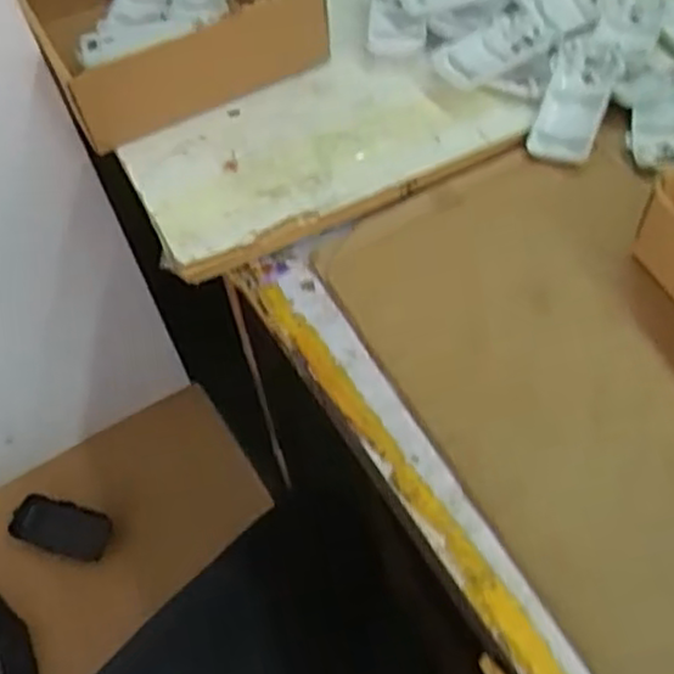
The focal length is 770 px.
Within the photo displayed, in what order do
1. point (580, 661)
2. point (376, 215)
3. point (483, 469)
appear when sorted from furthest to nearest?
point (376, 215) → point (483, 469) → point (580, 661)

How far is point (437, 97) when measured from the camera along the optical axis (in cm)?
59.7

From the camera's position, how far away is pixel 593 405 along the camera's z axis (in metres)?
0.448

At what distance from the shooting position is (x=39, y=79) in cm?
57.2

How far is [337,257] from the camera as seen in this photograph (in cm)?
53.4

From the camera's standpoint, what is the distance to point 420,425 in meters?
0.465

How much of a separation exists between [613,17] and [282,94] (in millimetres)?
266

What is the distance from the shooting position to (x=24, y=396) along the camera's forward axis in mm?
797

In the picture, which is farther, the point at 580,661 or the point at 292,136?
the point at 292,136

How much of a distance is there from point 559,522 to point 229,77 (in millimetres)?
399

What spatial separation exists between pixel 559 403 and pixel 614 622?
0.120m

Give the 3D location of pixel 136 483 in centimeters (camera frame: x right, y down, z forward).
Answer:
(-23.2, 17.0, 90.3)

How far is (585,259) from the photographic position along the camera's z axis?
507 mm

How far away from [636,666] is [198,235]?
1.212ft

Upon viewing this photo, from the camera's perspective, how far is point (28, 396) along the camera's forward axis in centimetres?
79.9

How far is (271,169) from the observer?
56.4cm

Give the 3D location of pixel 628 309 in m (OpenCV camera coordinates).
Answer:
(0.184, -0.017, 0.484)

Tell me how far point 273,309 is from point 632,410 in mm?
239

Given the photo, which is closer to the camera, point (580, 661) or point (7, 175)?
point (580, 661)

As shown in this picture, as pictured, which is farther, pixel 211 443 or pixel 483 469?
pixel 211 443

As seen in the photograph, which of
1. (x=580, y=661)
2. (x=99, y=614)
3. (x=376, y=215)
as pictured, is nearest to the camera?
(x=580, y=661)

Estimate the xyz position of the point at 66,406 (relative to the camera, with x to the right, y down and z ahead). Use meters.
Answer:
(-0.292, 0.076, 0.840)

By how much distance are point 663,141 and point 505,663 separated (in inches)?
14.78
